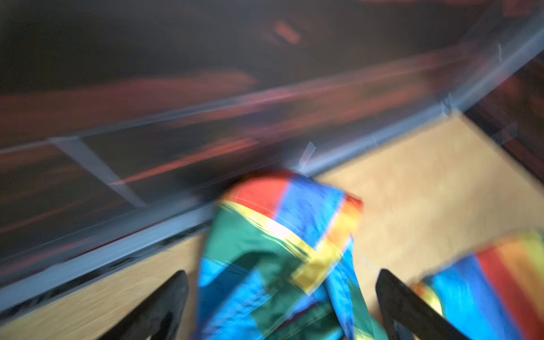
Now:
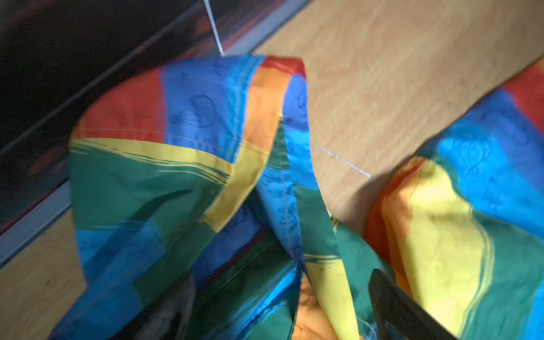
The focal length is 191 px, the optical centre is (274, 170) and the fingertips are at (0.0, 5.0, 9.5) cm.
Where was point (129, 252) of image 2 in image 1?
[245, 288]
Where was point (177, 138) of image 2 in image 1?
[282, 220]
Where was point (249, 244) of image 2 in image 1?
[306, 310]
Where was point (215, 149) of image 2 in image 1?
[303, 235]
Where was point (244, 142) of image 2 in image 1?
[325, 238]
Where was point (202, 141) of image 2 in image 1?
[296, 227]
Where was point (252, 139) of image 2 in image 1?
[330, 239]
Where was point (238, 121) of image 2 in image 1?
[323, 224]
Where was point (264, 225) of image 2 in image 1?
[319, 300]
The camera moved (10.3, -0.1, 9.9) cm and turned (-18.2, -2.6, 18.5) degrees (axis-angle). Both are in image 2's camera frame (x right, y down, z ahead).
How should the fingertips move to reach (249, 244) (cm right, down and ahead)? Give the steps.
Match in image 1: (306, 310)
Lens distortion: small
With the camera's turn undone = (306, 310) rotated by (18.2, 2.6, -18.5) degrees = (338, 219)
Parallax in x = 338 − 249 = 89 px
Pixels from centre = 338 − 274 = 64 px
Depth = (focal length × move right − pixels from centre × move ahead) ÷ parallax = (191 × 10.3 − 64 × 9.9) ÷ 89 = (1967.3 − 633.6) ÷ 89 = 1333.7 ÷ 89 = 15.0 cm
Right of the camera ≈ -2.0 cm
Down from the camera ≈ 5.6 cm
From the fingertips = (right, down, depth) − fingertips = (-2.0, 5.6, 15.0) − (0.0, 5.0, 9.5) = (-2.0, 0.6, 5.5) cm
If I closed now, would that point be between the fingertips? no
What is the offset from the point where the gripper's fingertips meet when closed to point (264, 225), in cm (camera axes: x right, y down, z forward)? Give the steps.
Match in image 1: (319, 300)
Lens distortion: small
With the camera's turn undone = (319, 300) rotated by (18.2, 2.6, -18.5) degrees = (347, 208)
Parallax in x = 347 − 264 = 83 px
Pixels from centre = 347 − 274 = 73 px
Depth = (focal length × move right − pixels from centre × move ahead) ÷ parallax = (191 × 10.3 − 73 × 9.9) ÷ 83 = (1967.3 − 722.7) ÷ 83 = 1244.6 ÷ 83 = 15.0 cm
Right of the camera ≈ -0.8 cm
Down from the camera ≈ 4.1 cm
From the fingertips = (right, down, depth) − fingertips = (-0.8, 4.1, 15.0) − (0.0, 5.0, 9.5) = (-0.8, -0.9, 5.5) cm
If I closed now, would that point be between the fingertips? no
